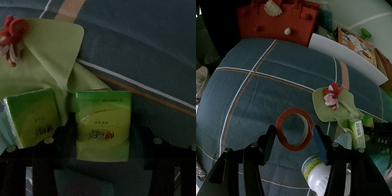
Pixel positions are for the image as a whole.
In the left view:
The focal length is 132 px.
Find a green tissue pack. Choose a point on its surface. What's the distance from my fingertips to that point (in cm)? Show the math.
Where the fingertips would meet: pixel (102, 117), depth ≈ 12.9 cm
Green tissue pack: pixel (103, 125), depth ≈ 10.1 cm
Forward = object depth − fingertip depth = 10.1 − 12.9 = -2.8 cm
Right of the fingertips ≈ 0.1 cm
Down from the fingertips ≈ -0.2 cm
Total distance = √(forward² + right² + down²) = √((-2.8)² + 0.1² + (-0.2)²) = 2.8 cm
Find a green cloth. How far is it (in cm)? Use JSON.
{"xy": [48, 50], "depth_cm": 12.5}
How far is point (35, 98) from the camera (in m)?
0.099
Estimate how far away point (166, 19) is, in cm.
12.6
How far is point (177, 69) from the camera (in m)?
0.121
